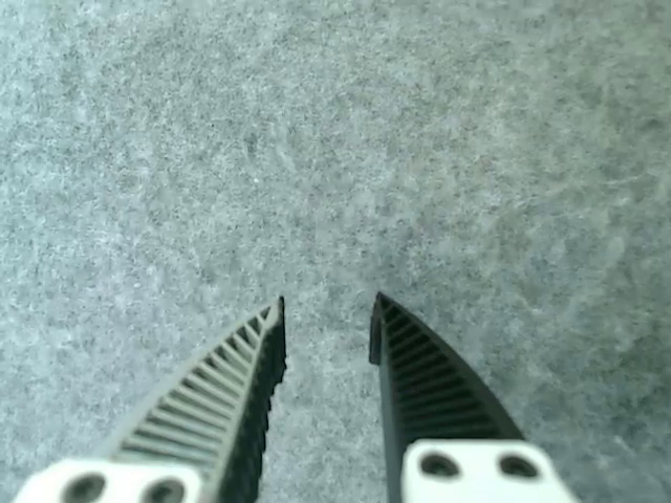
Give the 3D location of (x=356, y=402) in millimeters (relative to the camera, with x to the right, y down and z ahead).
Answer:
(7, 47, 155)

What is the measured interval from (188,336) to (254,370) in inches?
2.85

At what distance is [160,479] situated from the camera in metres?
0.07

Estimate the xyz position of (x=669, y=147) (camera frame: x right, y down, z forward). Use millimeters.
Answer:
(100, -33, 141)

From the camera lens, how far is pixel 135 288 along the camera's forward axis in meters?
0.17

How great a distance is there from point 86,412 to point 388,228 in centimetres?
12.9

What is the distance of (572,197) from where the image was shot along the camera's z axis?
0.15m

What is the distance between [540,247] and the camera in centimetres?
14.7

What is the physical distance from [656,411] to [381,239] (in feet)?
0.31

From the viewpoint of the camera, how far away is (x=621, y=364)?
0.461 feet

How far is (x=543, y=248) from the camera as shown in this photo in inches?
5.78

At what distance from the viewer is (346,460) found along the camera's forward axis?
0.508 ft

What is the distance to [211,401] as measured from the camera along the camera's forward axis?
3.75 inches

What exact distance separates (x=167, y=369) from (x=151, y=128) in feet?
0.29

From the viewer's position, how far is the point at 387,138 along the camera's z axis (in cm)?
15.8

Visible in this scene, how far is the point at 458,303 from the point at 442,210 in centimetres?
3.0

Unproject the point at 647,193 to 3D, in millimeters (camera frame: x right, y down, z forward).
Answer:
(93, -20, 142)

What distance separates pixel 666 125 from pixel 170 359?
6.99 inches
